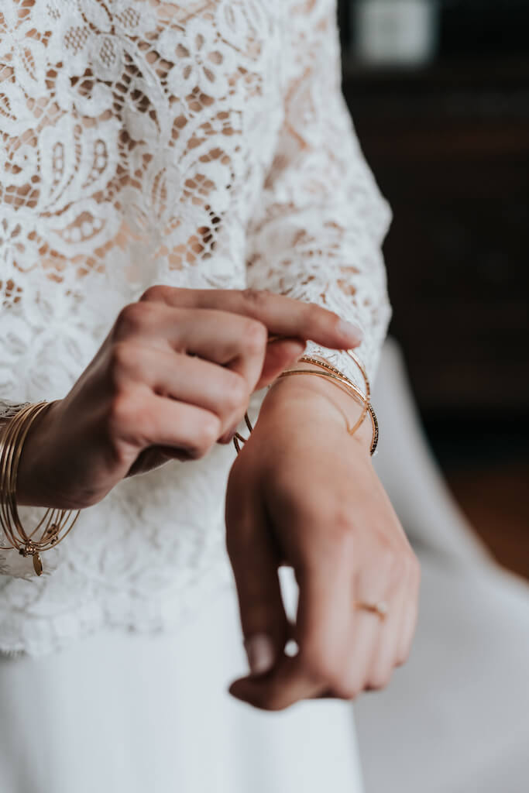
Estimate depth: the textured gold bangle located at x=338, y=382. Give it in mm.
approx. 546 mm
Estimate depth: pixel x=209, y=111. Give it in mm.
approx. 606 mm
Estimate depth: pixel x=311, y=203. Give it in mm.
approx. 674 mm
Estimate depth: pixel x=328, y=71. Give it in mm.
approx. 715 mm
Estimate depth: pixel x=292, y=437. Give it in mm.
approx. 484 mm
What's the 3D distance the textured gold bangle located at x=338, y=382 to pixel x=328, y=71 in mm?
approx. 252 mm
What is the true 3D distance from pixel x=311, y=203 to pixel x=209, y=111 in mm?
approx. 94 mm
